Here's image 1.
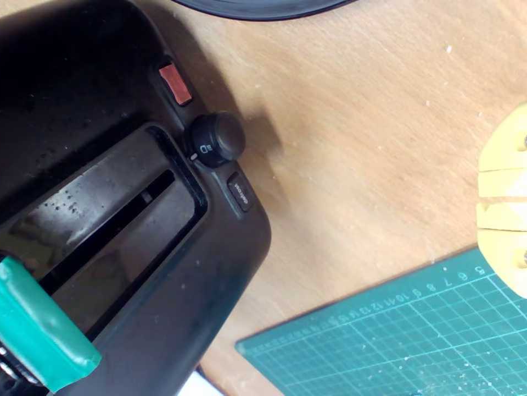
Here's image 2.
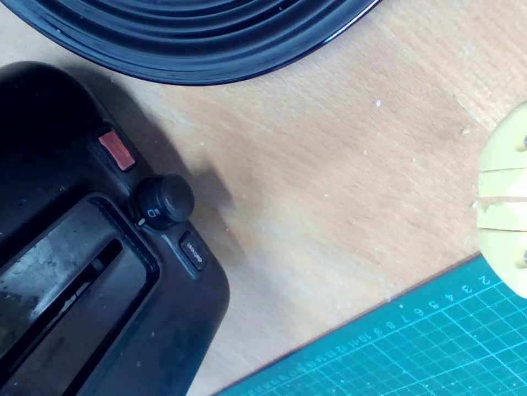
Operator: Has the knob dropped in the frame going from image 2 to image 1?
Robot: no
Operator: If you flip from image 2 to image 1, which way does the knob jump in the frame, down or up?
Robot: up
